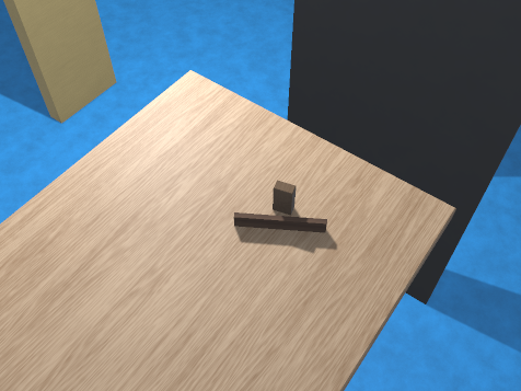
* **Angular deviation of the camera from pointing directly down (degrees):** 37
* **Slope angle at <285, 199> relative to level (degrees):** 90
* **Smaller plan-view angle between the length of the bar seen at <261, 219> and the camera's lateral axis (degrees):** 5
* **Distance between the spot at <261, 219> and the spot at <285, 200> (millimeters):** 44
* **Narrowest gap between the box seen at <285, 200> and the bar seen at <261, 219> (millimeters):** 17
